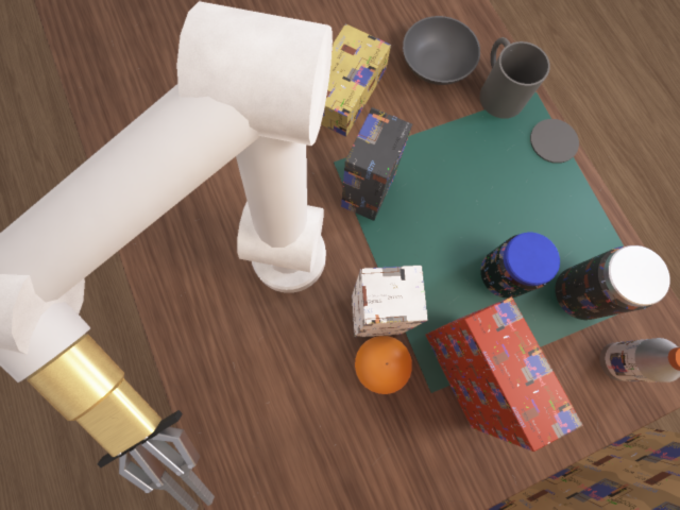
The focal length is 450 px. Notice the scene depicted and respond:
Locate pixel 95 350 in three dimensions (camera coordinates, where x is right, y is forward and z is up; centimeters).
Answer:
(-22.0, 40.1, -8.5)

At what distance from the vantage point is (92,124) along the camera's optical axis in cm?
78.2

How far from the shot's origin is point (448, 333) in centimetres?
57.9

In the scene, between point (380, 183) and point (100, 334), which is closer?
point (380, 183)

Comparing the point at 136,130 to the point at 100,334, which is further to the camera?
the point at 100,334

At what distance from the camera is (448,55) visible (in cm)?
83.5

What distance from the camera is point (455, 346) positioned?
1.896 feet

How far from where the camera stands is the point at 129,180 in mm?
333

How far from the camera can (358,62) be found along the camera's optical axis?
0.754m

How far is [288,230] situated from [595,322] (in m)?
0.526

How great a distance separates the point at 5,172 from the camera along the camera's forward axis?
4.994 ft

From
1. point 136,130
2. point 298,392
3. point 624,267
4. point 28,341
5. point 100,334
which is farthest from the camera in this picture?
point 100,334

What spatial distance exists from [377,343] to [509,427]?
20.1 cm

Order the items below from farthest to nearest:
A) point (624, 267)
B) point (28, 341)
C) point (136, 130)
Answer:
point (624, 267) → point (28, 341) → point (136, 130)

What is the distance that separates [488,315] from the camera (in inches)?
19.79

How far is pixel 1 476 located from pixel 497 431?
56.75 inches

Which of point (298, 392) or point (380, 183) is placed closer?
point (380, 183)

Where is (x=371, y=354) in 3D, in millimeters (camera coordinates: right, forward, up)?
(44, 626, -140)

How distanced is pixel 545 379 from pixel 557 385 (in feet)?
0.044

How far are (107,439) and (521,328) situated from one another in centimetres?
43.4

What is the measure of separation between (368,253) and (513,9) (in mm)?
1543

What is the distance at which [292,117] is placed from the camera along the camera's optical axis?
323mm

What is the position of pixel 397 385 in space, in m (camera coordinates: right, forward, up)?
(0.081, 0.624, -0.182)
